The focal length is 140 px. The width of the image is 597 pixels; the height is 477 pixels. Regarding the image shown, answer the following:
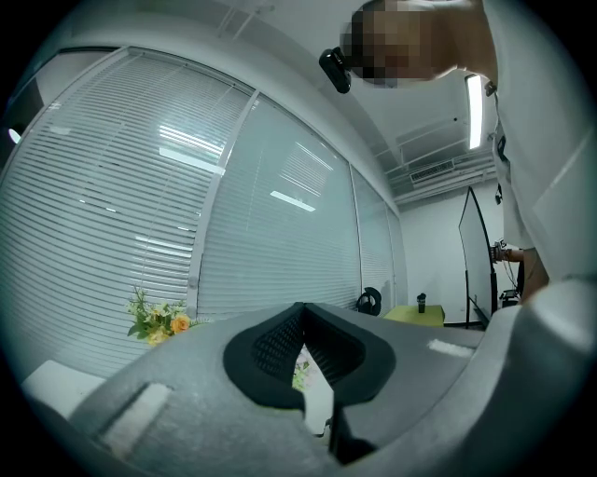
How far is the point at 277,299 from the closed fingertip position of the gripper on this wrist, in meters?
0.52

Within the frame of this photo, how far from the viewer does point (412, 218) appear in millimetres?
2577

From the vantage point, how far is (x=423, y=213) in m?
2.43

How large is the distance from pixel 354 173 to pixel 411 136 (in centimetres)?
173.5

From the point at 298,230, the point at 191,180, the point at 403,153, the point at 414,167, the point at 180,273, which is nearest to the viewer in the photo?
the point at 180,273

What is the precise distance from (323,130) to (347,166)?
0.43 meters

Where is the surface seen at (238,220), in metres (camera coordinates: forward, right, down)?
(0.526, -0.242, -0.068)

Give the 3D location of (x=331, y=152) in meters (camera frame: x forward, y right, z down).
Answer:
(1.168, 0.293, -0.789)

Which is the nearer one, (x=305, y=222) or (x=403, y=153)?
(x=305, y=222)

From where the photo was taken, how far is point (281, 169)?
2.380ft

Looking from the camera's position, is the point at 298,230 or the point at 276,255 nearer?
the point at 276,255

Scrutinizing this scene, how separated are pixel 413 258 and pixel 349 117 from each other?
111.91 inches

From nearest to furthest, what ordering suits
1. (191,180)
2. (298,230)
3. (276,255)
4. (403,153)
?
(191,180) → (276,255) → (298,230) → (403,153)

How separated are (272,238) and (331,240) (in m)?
0.42

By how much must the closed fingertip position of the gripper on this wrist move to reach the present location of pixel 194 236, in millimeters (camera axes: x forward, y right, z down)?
(294, -358, -58)

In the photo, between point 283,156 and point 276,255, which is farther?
point 283,156

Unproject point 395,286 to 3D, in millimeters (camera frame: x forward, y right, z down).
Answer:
(1670, 1314, 679)

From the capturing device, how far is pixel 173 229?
1.186 feet

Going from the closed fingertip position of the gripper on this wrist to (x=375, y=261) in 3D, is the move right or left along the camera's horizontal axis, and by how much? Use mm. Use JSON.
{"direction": "right", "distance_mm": 748}

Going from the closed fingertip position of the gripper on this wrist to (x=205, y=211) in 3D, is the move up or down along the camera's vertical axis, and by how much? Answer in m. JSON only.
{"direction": "up", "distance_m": 0.144}

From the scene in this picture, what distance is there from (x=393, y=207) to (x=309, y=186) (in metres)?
2.35

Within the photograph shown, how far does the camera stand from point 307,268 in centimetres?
70.9

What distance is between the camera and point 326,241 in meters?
0.85

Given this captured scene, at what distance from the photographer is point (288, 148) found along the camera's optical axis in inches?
31.52

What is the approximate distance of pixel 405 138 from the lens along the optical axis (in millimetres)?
1799

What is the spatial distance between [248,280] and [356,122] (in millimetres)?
2700

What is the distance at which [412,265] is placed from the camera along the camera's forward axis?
92.25 inches
